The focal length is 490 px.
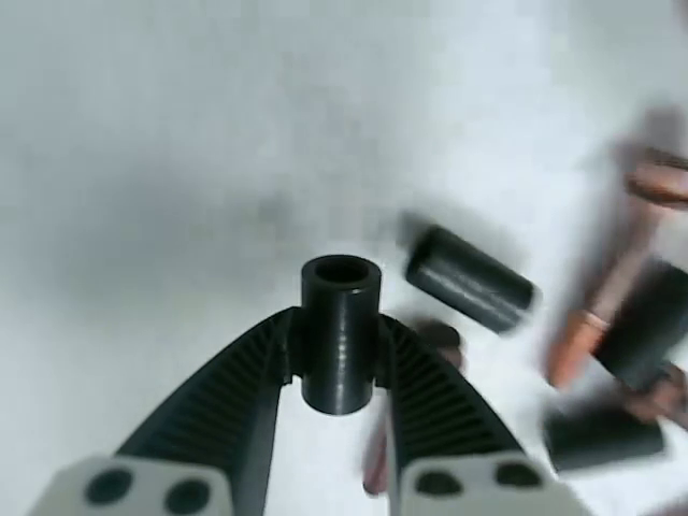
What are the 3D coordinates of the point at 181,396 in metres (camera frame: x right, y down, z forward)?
(-0.032, 0.029, 0.099)

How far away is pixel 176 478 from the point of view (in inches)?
2.92

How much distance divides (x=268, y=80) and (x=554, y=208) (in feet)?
0.286

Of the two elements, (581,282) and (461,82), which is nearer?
(461,82)

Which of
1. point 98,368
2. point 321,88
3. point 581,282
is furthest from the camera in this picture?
point 98,368

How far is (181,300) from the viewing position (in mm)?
158

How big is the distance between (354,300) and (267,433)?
1.35 inches

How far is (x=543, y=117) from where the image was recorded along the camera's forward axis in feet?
0.422

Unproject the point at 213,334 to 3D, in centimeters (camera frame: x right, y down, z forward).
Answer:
(-4.2, 2.8, 16.3)

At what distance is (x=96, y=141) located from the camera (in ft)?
0.450

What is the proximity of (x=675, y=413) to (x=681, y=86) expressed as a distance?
4.00 inches

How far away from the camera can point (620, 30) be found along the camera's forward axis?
11.9 centimetres

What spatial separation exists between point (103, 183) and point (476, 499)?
5.00 inches

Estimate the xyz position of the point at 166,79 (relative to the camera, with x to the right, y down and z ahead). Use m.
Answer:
(-0.046, -0.045, 0.129)

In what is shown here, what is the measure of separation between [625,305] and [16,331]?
198mm

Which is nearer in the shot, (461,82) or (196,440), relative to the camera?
(196,440)

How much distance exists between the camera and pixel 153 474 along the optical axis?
7.5cm

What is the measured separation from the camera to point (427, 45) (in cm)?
12.2

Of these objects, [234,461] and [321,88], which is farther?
[321,88]

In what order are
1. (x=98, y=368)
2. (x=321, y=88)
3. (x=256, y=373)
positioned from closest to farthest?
(x=256, y=373), (x=321, y=88), (x=98, y=368)

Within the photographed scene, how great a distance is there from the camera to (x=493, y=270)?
0.449ft

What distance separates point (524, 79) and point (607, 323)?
77 mm

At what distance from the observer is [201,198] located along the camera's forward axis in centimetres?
14.3
